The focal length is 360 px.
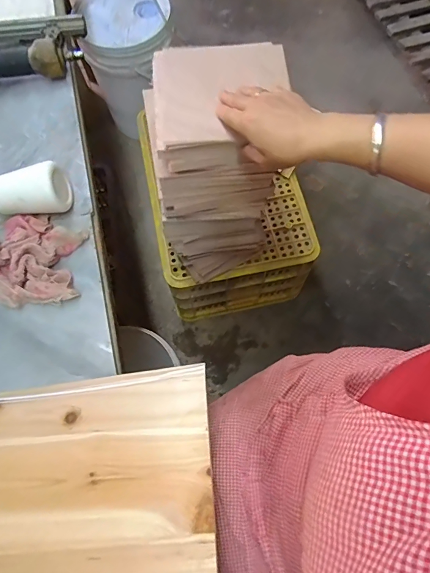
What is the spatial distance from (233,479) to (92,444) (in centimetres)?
18.5

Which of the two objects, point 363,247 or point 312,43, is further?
point 312,43

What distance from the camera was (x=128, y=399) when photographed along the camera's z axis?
0.407 metres

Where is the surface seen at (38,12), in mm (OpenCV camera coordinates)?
(-312, -484, 656)

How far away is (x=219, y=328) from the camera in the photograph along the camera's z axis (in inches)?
45.16

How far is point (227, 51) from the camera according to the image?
0.535 metres

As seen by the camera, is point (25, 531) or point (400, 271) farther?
point (400, 271)

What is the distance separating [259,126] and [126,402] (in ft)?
1.149

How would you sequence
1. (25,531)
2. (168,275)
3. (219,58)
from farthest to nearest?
1. (168,275)
2. (219,58)
3. (25,531)

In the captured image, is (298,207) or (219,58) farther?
(298,207)

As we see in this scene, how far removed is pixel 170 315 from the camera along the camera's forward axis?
3.894 ft

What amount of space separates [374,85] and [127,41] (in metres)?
1.019

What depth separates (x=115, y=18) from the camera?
1097 mm

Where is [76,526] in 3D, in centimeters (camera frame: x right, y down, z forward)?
(-14.1, 24.6, 36.4)

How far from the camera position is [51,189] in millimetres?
468

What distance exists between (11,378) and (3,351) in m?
0.038

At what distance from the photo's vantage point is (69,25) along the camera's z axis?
24.19 inches

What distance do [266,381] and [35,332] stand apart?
0.317m

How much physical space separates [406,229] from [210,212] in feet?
2.692

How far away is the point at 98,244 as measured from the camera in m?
0.507

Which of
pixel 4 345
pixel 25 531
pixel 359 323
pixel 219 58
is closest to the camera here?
pixel 25 531

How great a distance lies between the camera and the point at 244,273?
0.904 metres

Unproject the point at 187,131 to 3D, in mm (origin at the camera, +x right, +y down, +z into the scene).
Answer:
(-36, -207, 487)
